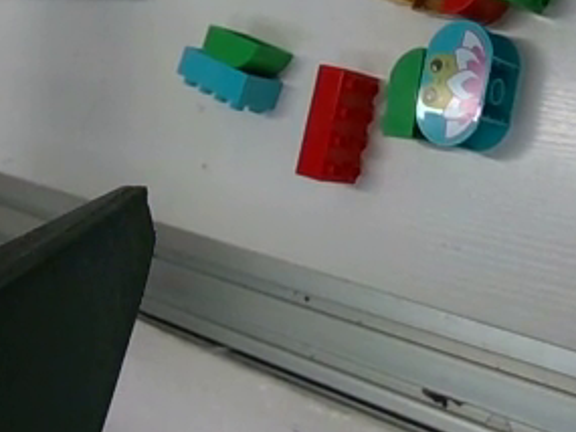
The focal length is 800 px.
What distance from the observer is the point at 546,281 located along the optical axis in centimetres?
37.7

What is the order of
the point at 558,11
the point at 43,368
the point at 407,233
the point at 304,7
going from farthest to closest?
the point at 304,7, the point at 407,233, the point at 558,11, the point at 43,368

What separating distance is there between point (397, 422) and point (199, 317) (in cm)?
17.0

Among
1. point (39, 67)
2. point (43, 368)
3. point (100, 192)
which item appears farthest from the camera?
point (39, 67)

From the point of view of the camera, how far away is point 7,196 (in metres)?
0.727

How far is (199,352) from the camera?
0.535 meters

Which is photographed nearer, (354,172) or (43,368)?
(43,368)

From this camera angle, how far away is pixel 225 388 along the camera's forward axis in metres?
0.517

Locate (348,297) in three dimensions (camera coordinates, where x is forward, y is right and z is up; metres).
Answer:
(0.470, 0.036, -0.047)

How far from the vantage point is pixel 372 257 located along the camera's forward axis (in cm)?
44.9

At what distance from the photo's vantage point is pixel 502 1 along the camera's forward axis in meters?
0.377

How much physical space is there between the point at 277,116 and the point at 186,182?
0.093 metres

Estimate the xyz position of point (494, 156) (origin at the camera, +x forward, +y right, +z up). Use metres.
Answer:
(0.396, 0.105, 0.030)

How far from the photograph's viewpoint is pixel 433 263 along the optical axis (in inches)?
16.59

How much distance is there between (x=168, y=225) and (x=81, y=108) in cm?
14.3

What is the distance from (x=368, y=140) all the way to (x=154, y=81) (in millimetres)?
204

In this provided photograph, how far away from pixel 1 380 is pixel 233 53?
1.306 feet

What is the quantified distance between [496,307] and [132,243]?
0.284 m

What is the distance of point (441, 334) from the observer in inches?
16.82

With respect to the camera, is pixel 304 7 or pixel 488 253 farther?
pixel 304 7

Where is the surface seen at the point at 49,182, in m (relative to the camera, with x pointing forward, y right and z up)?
(0.677, -0.190, 0.029)

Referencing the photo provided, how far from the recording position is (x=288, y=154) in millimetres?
494

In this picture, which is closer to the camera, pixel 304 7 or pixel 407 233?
pixel 407 233
